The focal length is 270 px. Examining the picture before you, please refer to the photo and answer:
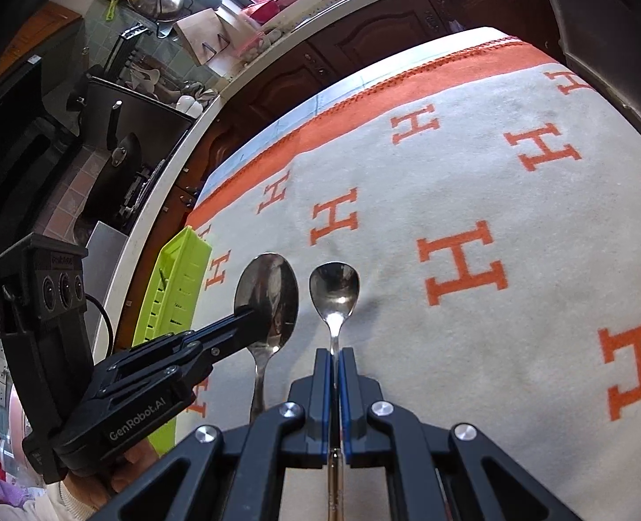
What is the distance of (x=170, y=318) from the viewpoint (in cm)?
28.1

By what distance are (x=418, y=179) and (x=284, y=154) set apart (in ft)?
0.72

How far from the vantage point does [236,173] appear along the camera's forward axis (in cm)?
44.2

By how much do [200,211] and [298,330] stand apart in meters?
0.39

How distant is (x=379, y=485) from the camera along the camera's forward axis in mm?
101

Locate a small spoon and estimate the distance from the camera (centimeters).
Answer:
[334, 290], 13.9 centimeters

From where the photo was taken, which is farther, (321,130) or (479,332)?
(321,130)

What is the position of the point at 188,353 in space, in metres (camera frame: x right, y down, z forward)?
(-0.069, 0.046, 0.122)

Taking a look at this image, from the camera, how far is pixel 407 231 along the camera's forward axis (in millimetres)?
167

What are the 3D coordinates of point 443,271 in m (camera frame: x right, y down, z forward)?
(0.069, 0.005, 0.139)

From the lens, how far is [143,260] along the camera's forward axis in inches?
19.42

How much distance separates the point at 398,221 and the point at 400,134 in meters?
0.10

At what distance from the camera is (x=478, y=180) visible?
5.88 inches

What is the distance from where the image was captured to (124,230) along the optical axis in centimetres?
55.7

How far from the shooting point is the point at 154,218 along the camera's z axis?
52.0 cm

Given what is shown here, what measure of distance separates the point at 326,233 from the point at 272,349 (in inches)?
3.96

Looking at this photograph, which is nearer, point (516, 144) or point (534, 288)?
point (534, 288)

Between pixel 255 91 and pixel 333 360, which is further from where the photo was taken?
pixel 255 91
